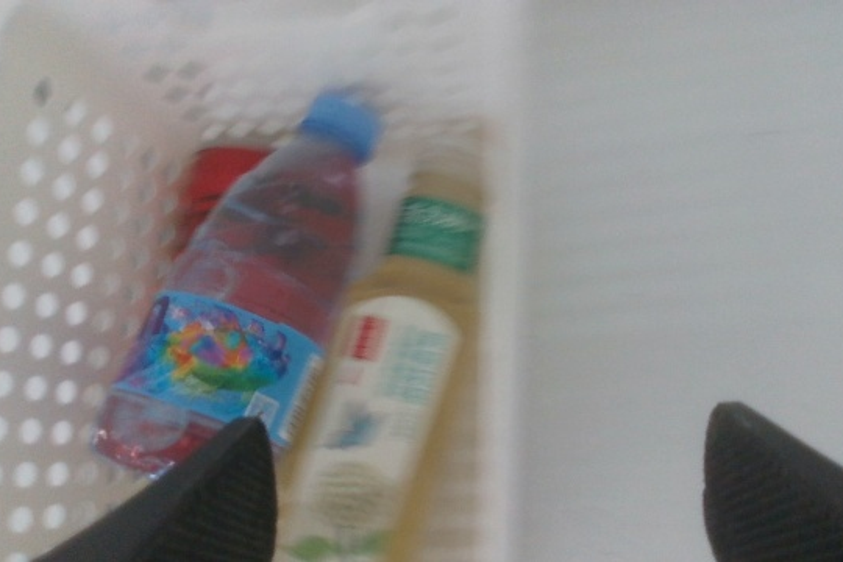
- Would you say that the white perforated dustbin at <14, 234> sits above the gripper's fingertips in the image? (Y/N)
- Y.
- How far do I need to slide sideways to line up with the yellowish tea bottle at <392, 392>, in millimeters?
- Left 32 millimeters.
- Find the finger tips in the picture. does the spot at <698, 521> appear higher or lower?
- Lower.
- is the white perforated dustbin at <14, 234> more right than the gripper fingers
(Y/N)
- N.
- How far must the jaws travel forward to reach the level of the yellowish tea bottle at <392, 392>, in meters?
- 0.124 meters.
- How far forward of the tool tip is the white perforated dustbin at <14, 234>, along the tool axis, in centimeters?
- 12.7 centimeters.
